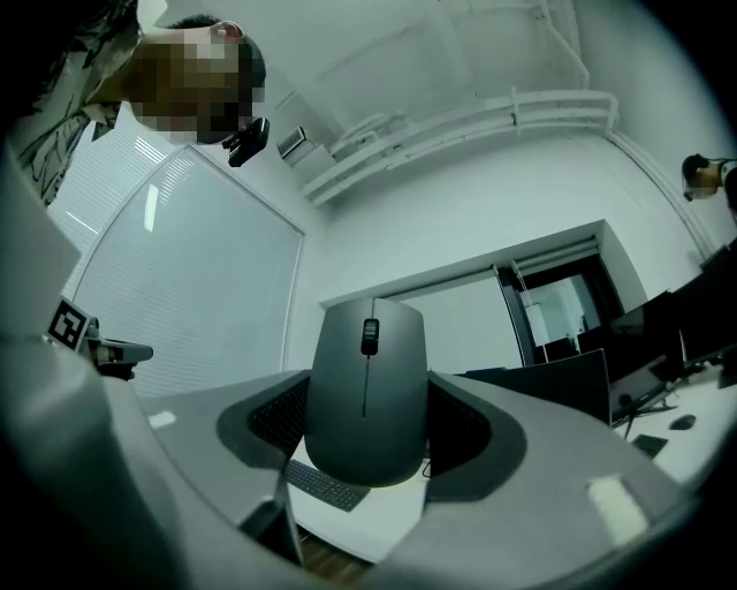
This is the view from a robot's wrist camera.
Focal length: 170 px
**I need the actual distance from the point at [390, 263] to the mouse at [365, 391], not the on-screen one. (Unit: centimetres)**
around 114.8 cm

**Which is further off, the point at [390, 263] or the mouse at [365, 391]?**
the point at [390, 263]

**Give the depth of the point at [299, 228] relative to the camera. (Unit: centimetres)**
around 141.0 cm

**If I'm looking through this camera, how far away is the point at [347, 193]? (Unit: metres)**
around 1.962 m

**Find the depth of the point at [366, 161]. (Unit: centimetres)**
around 137.6 cm

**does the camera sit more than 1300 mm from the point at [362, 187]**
yes

